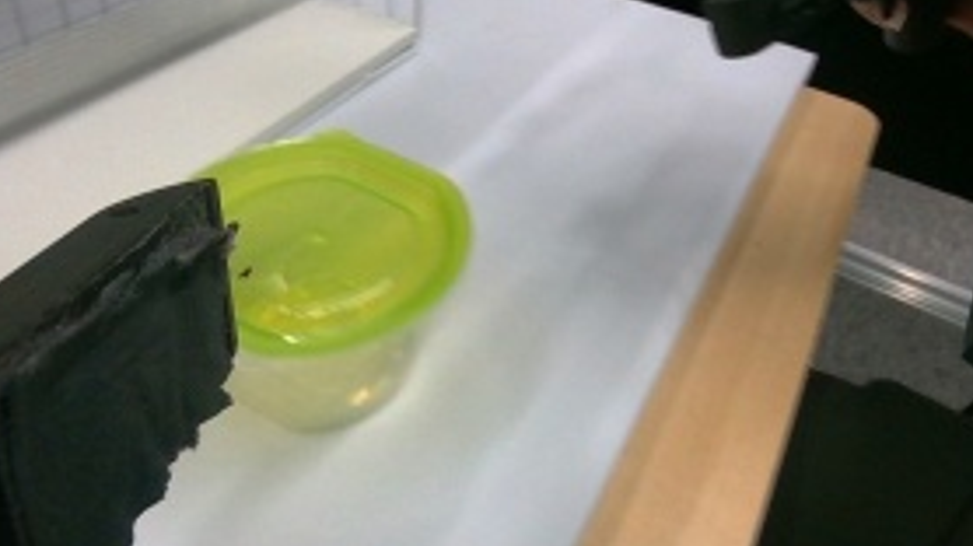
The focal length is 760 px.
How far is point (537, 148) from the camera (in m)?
0.42
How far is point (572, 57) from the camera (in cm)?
51.2
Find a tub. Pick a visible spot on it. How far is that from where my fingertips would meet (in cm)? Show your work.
Where the fingertips would meet: at (593, 236), depth ≈ 11.4 cm
Tub: at (334, 274), depth ≈ 24.8 cm
Forward = object depth − fingertip depth = 24.8 − 11.4 = 13.4 cm
Right of the fingertips ≈ -7.3 cm
Down from the fingertips ≈ 2.1 cm
Total distance = √(forward² + right² + down²) = √(13.4² + (-7.3)² + 2.1²) = 15.4 cm
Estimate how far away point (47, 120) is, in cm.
36.4
